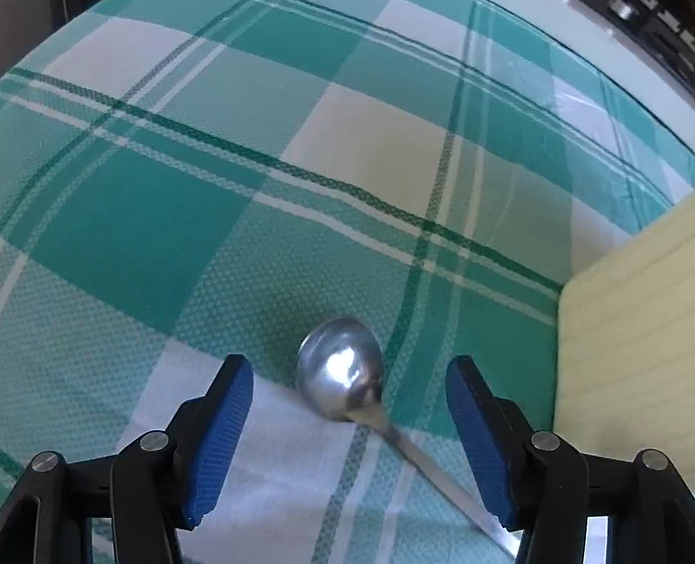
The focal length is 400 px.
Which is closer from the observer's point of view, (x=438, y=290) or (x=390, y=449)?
(x=390, y=449)

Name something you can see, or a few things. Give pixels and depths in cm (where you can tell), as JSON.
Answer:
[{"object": "steel spoon", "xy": [341, 370], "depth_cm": 13.3}, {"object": "checked tablecloth", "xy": [145, 222], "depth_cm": 15.0}, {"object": "cream utensil holder", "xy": [690, 350]}]

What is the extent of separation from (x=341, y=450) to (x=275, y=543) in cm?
4.3

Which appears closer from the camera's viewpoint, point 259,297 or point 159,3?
point 259,297

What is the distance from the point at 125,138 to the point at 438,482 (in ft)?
0.686

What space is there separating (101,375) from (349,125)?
0.171 m

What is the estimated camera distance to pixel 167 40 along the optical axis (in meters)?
0.200

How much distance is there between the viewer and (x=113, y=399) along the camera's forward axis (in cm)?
11.9

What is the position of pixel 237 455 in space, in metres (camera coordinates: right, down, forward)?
(-0.038, 0.061, 0.125)

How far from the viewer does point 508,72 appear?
0.288 m

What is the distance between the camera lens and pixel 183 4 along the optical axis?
0.722 feet

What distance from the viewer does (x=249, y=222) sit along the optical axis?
0.535 ft

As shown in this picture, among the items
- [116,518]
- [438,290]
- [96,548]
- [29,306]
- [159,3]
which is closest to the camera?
[116,518]

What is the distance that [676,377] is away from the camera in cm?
10.3

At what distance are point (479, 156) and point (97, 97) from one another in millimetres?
226

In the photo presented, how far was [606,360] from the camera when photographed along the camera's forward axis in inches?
5.66

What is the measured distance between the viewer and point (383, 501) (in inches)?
5.16

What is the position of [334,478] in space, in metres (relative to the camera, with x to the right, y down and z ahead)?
(-0.005, 0.071, 0.130)
